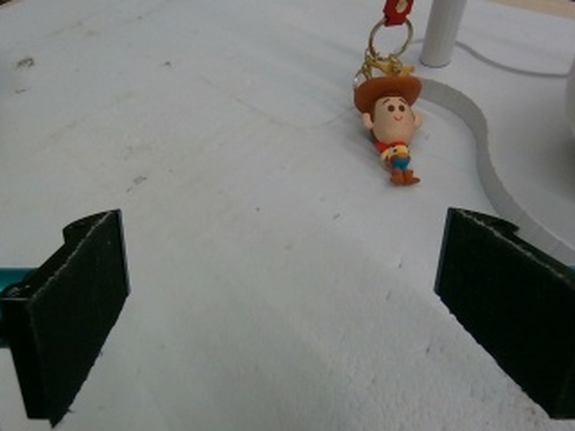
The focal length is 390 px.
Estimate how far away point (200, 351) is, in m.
0.175
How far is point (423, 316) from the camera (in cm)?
17.1
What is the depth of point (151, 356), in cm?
17.6
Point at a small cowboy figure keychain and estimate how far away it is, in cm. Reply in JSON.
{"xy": [387, 94], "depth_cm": 23.7}
